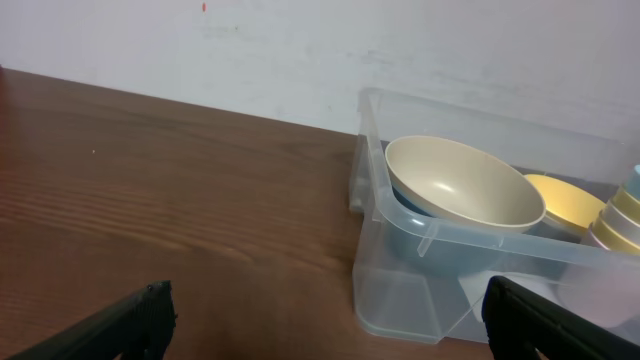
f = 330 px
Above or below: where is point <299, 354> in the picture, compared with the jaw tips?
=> below
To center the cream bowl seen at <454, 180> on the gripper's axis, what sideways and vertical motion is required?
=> 0.162 meters right and 0.102 meters down
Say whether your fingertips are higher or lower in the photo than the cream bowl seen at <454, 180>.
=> lower
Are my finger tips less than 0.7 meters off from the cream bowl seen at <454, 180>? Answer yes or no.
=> yes
